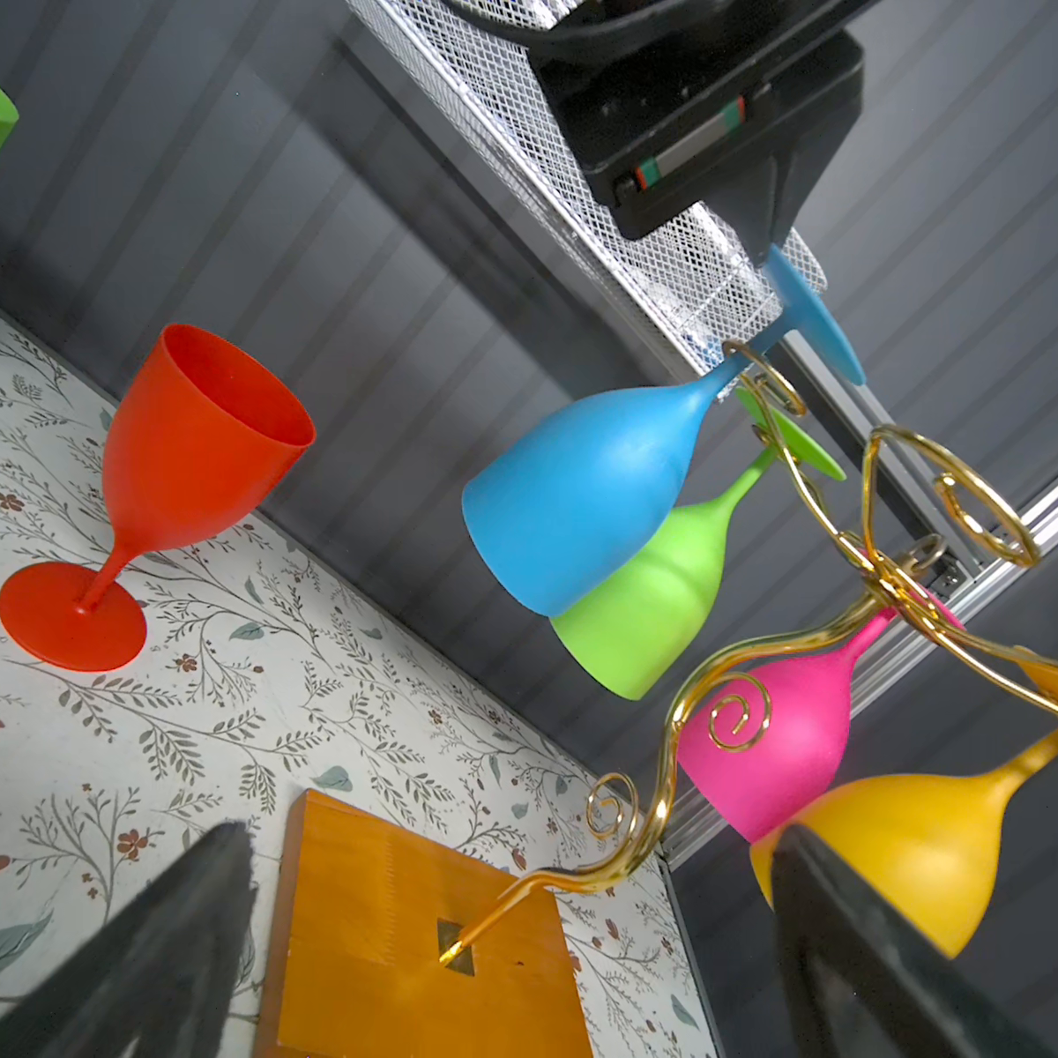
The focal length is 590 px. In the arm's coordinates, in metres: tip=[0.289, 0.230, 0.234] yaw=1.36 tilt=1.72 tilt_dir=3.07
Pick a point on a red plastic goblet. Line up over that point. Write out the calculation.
Red plastic goblet: pixel (212, 428)
Going straight down, the gripper lands: below the image
Error right in the image ≈ -0.125 m
Error up in the image ≈ 0.193 m
Image right, in the arm's axes = (cos(yaw), sin(yaw)) = (cos(1.36), sin(1.36)) = (0.209, 0.978)
Image up, in the arm's axes = (-sin(yaw), cos(yaw)) = (-0.978, 0.209)
Move = error right × image right + error up × image up = -0.125 × (0.209, 0.978) + 0.193 × (-0.978, 0.209) = (-0.215, -0.082) m
New position = tip + move = (0.289, 0.230) + (-0.215, -0.082) = (0.074, 0.148) m
Length of the move = √((-0.215)² + (-0.082)²) = 0.230 m
Already lined up (within 0.02 m)? 0.230 ≥ 0.02, so no
